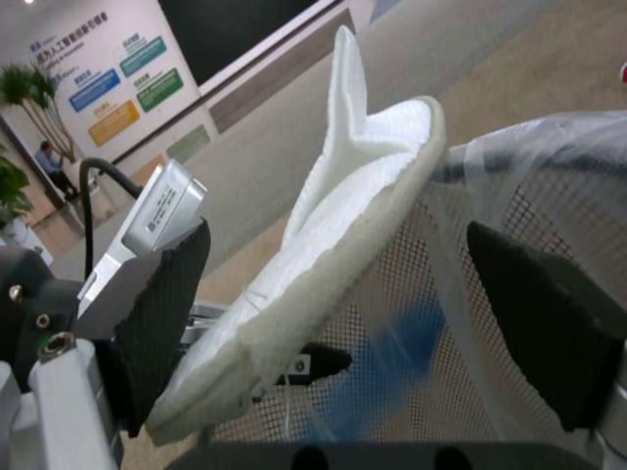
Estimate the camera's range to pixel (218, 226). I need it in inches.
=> 53.1 inches
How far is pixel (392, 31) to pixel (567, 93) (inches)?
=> 71.3 inches
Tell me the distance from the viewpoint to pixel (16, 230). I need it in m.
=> 2.426 metres
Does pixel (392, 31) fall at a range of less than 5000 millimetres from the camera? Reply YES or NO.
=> YES
